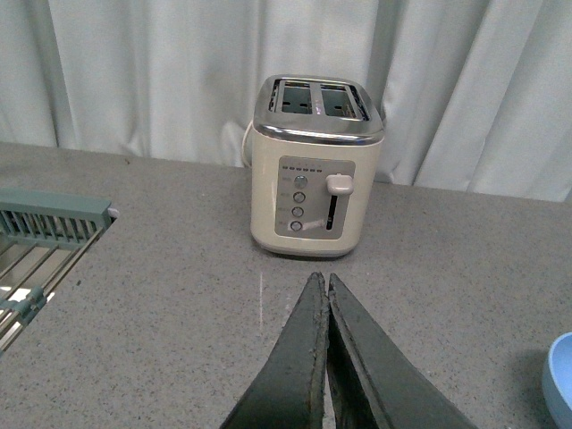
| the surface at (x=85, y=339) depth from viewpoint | 361 mm |
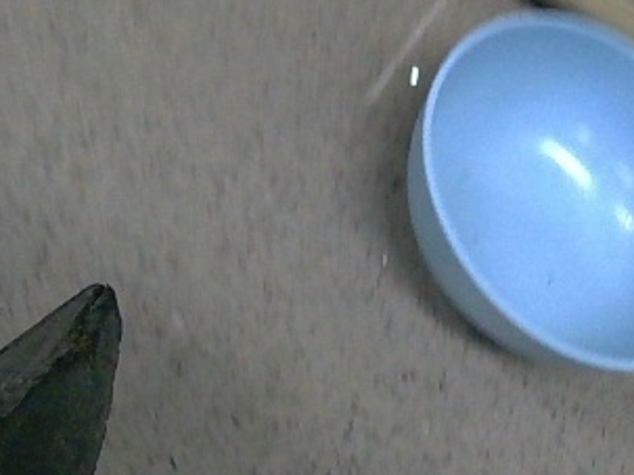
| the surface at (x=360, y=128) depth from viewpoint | 328 mm |
